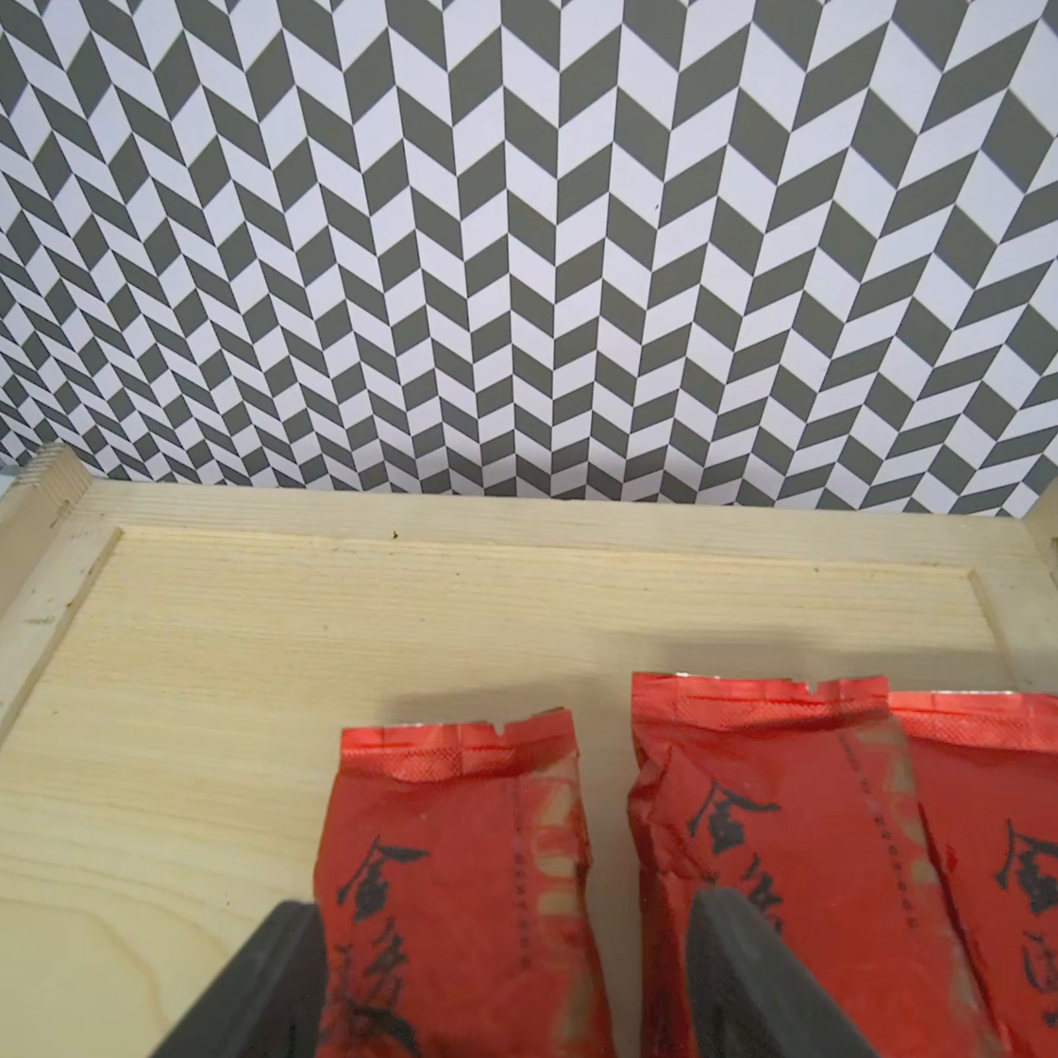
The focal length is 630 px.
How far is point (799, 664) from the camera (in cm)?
16.3
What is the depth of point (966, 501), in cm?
37.3
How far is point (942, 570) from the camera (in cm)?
17.5
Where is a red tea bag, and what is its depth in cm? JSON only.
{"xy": [465, 1002], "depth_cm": 9.5}
